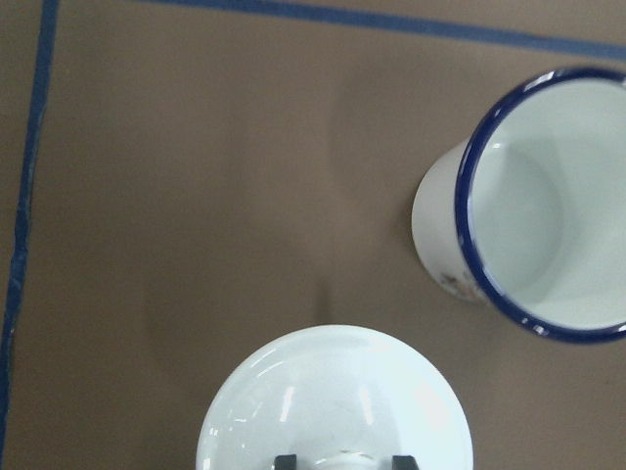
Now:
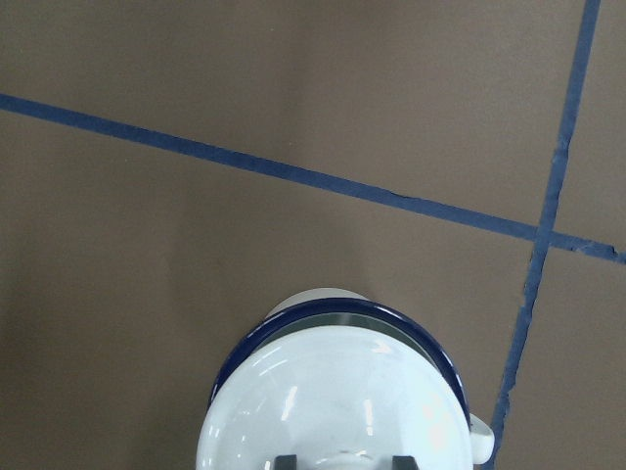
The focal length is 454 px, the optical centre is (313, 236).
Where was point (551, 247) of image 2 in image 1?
out of view
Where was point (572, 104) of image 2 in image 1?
out of view
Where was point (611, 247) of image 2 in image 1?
out of view
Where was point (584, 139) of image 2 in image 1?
out of view
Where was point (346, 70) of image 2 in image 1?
out of view
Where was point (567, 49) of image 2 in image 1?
out of view
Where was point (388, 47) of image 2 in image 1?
out of view
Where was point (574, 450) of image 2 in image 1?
out of view
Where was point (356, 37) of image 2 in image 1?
out of view
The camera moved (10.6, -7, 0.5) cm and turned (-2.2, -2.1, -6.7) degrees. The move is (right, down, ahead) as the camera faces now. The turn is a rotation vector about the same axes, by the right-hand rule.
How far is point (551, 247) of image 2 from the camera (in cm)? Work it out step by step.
Match in image 1: out of view, so can't triangulate
Estimated depth ≈ 29.3 cm
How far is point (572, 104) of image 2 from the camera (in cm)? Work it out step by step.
Match in image 1: out of view, so can't triangulate
Estimated depth ≈ 29.4 cm
